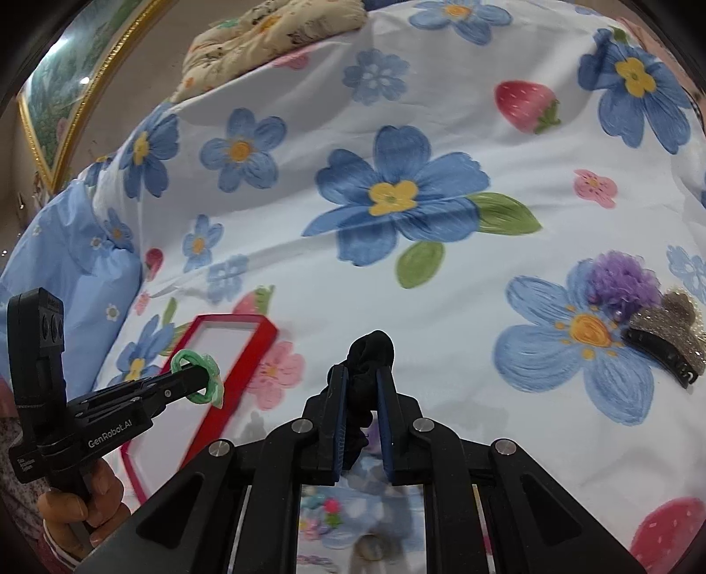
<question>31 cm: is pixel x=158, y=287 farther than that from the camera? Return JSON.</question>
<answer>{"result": true}</answer>
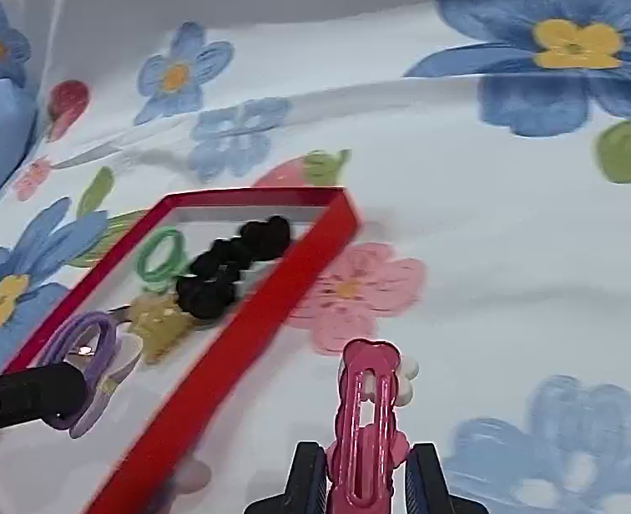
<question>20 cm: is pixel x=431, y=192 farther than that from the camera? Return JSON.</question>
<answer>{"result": true}</answer>
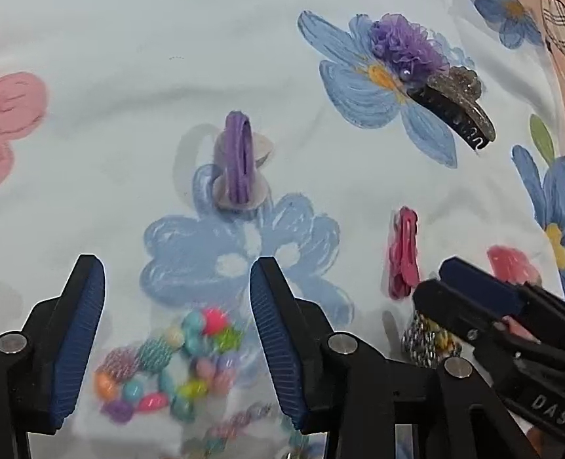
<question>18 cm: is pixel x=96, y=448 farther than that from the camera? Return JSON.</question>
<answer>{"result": false}</answer>
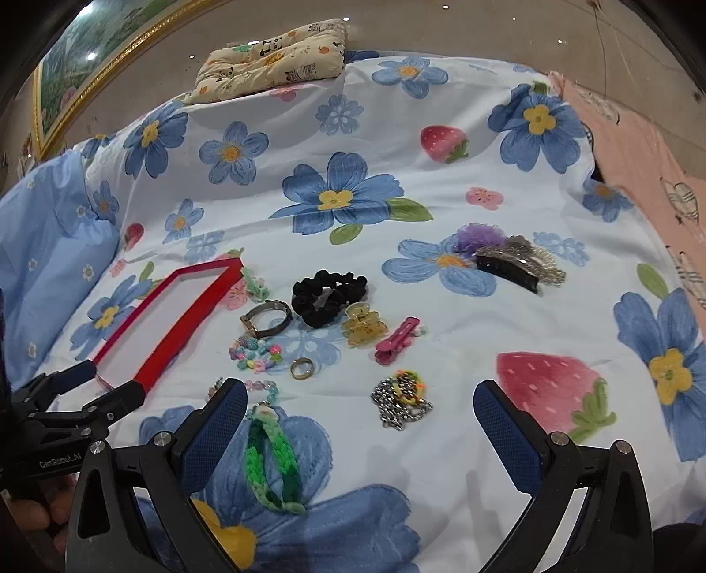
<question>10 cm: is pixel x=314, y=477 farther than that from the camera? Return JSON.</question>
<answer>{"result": true}</answer>
